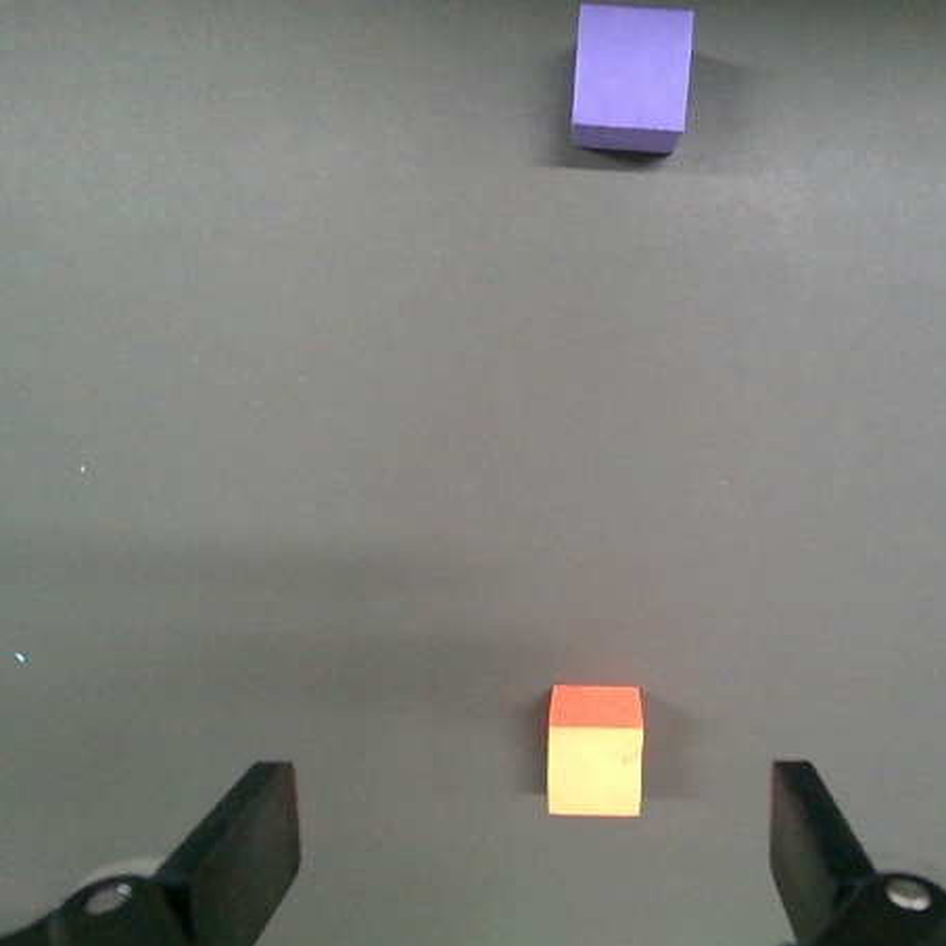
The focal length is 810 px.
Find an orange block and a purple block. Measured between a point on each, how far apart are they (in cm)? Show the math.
Orange block: at (596, 752), depth ≈ 51.4 cm
Purple block: at (633, 76), depth ≈ 43.2 cm
Offset in the image plane ≈ 38.9 cm
Depth offset = 51.4 - 43.2 = 8.2 cm
Total distance = √(offset in the image plane² + depth offset²) = √(38.9² + 8.2²) = 39.8 cm
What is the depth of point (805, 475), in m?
0.531
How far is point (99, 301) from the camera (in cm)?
51.9
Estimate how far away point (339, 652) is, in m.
0.564
